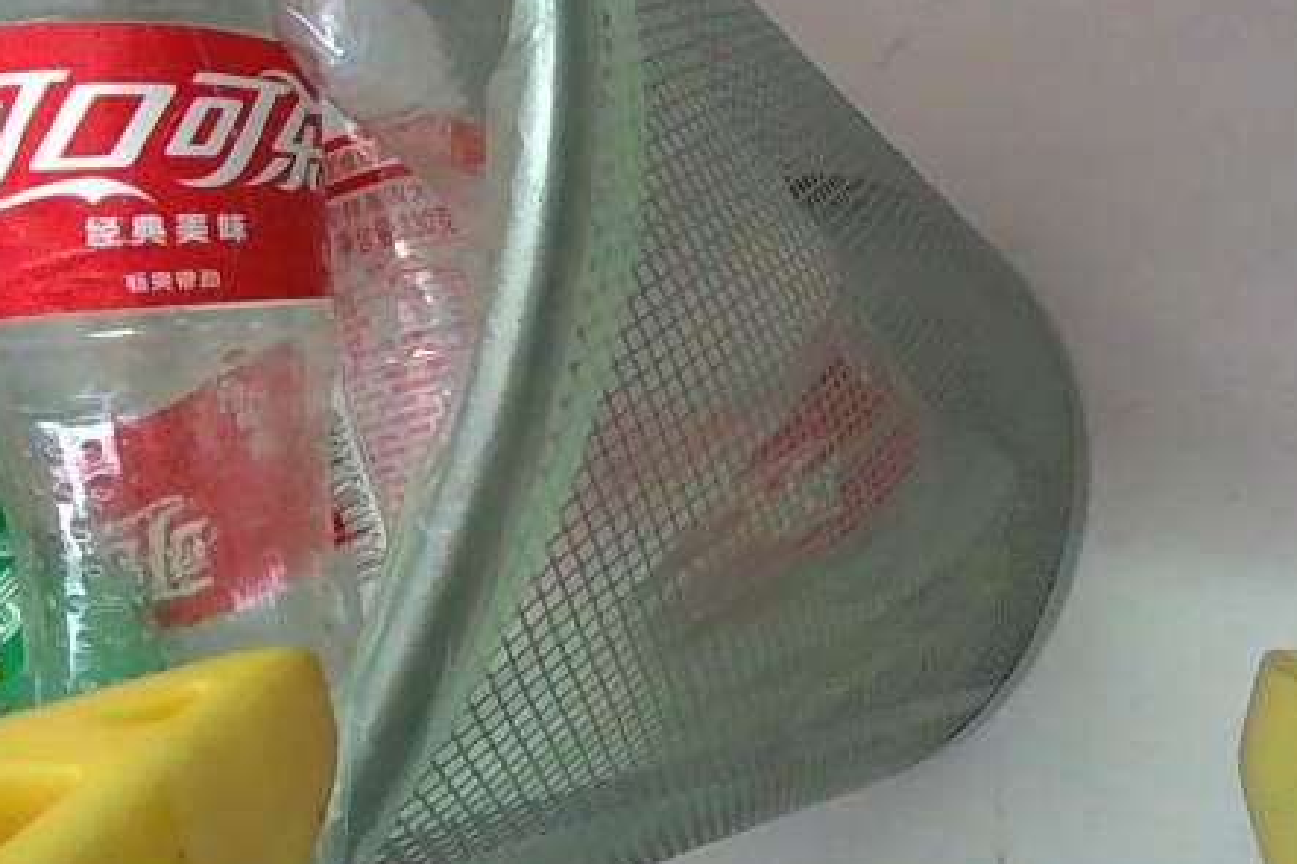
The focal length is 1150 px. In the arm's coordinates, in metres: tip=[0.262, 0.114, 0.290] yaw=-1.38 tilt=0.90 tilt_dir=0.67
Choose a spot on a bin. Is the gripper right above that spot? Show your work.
Bin: pixel (742, 522)
Spot straight below the gripper: (1274, 668)
Gap right in the picture ≈ -0.052 m
Gap up in the picture ≈ 0.024 m
Picture right, in the arm's axes = (cos(yaw), sin(yaw)) = (cos(-1.38), sin(-1.38)) = (0.190, -0.982)
Picture up, in the arm's axes = (-sin(yaw), cos(yaw)) = (0.982, 0.190)
Move = gap right · picture right + gap up · picture up = -0.052 · (0.190, -0.982) + 0.024 · (0.982, 0.190) = (0.014, 0.056) m
Goal = tip + move = (0.262, 0.114) + (0.014, 0.056) = (0.276, 0.170) m
Distance to move = √(0.014² + 0.056²) = 0.058 m
Lined up (within 0.02 m)? 0.058 ≥ 0.02, so no
